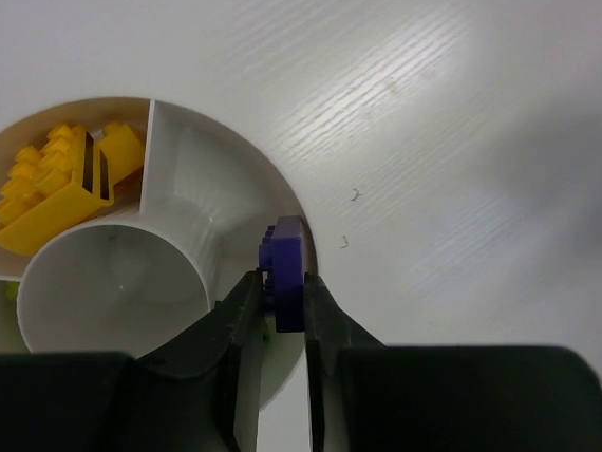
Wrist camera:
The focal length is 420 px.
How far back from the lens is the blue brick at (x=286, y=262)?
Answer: That's 0.136 meters.
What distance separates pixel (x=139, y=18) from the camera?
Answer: That's 0.231 meters.
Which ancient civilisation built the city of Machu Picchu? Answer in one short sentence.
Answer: Machu Picchu was built by the Inca.
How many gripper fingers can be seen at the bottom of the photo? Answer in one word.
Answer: Two
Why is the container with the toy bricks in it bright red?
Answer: The container isn't bright red; it is white or pale grey.
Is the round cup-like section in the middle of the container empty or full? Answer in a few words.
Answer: It is empty.
